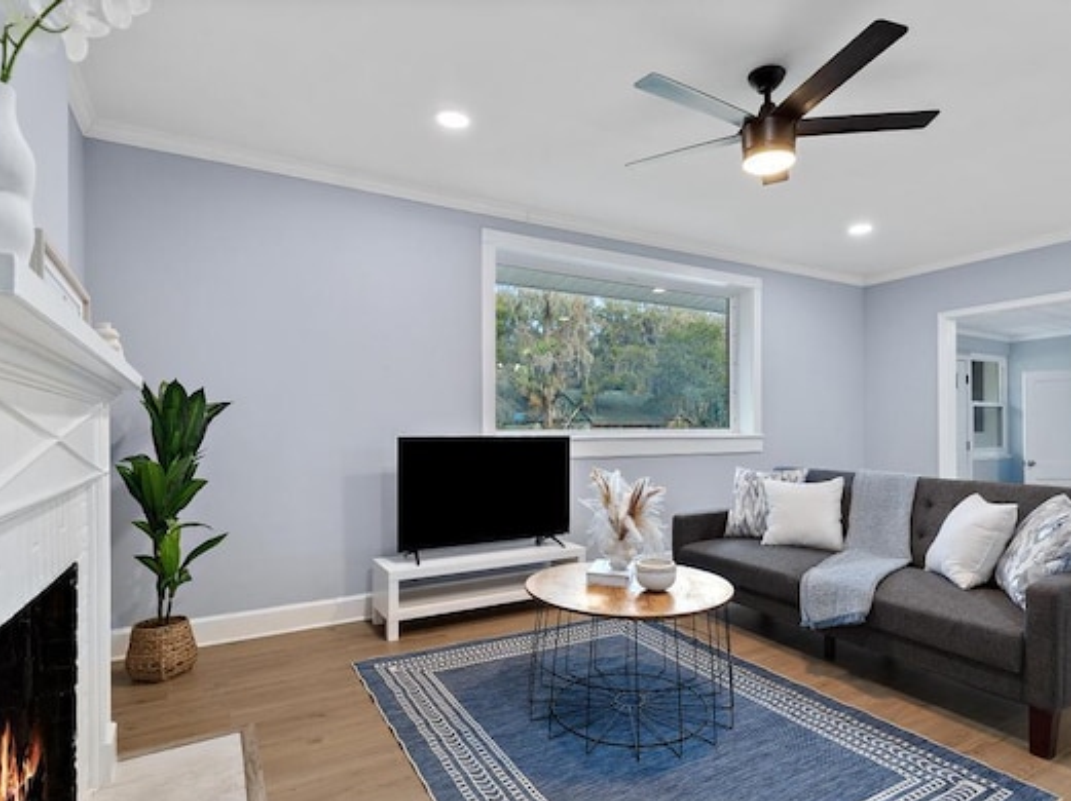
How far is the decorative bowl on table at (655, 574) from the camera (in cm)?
244.7
